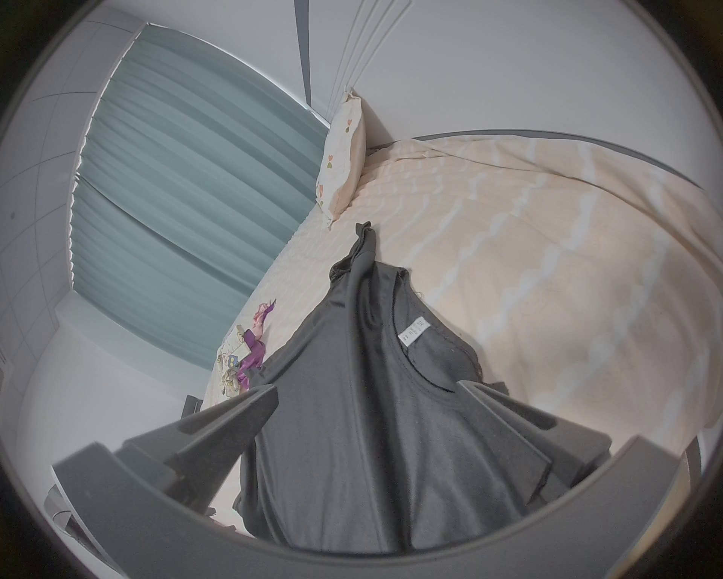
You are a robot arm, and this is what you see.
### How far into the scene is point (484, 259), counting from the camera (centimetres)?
17.8 cm.

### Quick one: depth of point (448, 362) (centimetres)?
15.0 cm.

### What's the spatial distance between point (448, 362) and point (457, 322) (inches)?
1.6 in.

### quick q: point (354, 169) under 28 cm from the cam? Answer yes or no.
No.

